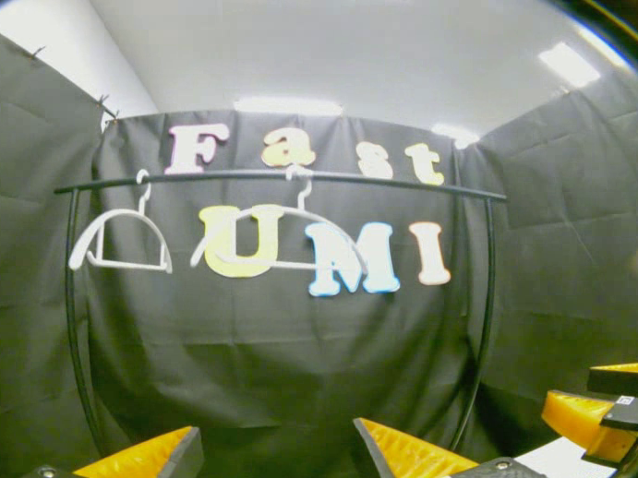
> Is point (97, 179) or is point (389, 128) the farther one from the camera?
point (389, 128)
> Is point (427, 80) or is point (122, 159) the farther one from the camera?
point (427, 80)
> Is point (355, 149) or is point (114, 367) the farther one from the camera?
point (355, 149)
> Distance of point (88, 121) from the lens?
roughly 97.1 cm
